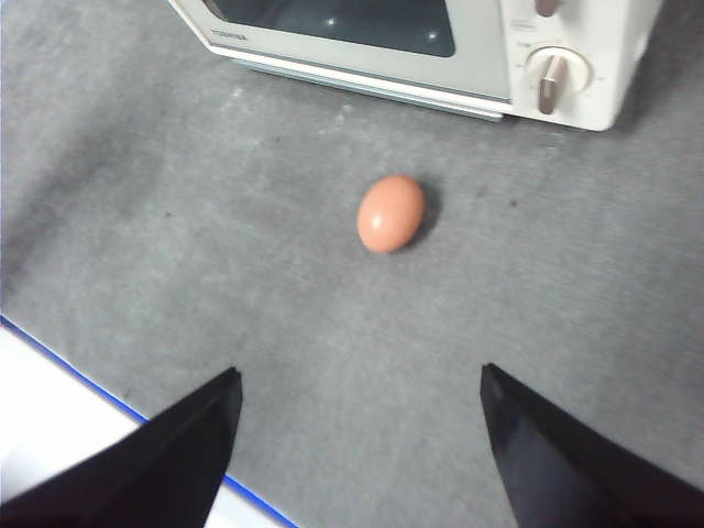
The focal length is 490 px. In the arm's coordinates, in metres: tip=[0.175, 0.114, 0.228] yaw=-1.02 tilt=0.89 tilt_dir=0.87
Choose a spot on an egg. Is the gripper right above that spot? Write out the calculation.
Egg: at (389, 215)
Going straight down, the gripper lands at: (485, 456)
Gap right in the image ≈ -0.042 m
Gap up in the image ≈ 0.153 m
Image right, in the arm's axes = (cos(yaw), sin(yaw)) = (cos(-1.02), sin(-1.02)) = (0.523, -0.852)
Image up, in the arm's axes = (-sin(yaw), cos(yaw)) = (0.852, 0.523)
Move = gap right × image right + gap up × image up = -0.042 × (0.523, -0.852) + 0.153 × (0.852, 0.523) = (0.108, 0.116) m
Target = tip + move = (0.175, 0.114) + (0.108, 0.116) = (0.283, 0.230) m
Length of the move = √(0.108² + 0.116²) = 0.158 m
Lined up (within 0.02 m)? 0.158 ≥ 0.02, so no
